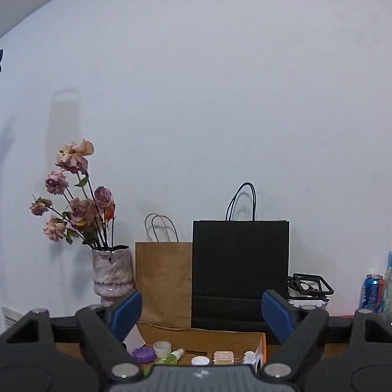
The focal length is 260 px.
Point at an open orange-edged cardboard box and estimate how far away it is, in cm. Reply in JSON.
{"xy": [261, 343], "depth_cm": 53.7}
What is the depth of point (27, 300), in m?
1.049
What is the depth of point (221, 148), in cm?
75.8
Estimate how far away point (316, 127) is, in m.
0.677
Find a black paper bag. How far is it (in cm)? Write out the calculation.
Pixel: (240, 270)
Edge pixels: (192, 260), (288, 263)
Size in pixels = √((288 − 192)² + (263 − 260)²) = 96 px
True size ≈ 24.9 cm
Depth = focal length × true size / size in pixels = 260 × 24.9 / 96 = 67.4 cm
